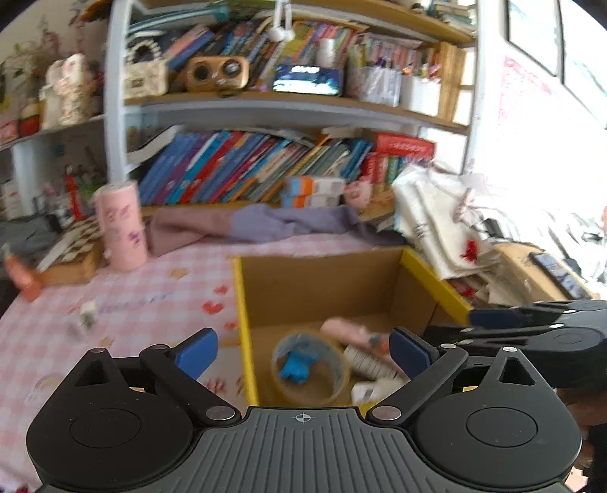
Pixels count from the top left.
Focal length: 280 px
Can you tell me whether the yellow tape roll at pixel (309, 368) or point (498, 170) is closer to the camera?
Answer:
The yellow tape roll at pixel (309, 368)
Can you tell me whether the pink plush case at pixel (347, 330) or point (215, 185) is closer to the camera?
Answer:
The pink plush case at pixel (347, 330)
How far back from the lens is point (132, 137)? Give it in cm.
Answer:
Around 62.2 cm
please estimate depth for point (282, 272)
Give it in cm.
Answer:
Around 35.6 cm
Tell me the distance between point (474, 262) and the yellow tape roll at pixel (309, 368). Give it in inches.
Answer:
Around 16.1 in
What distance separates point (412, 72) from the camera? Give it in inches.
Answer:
Around 22.3 in
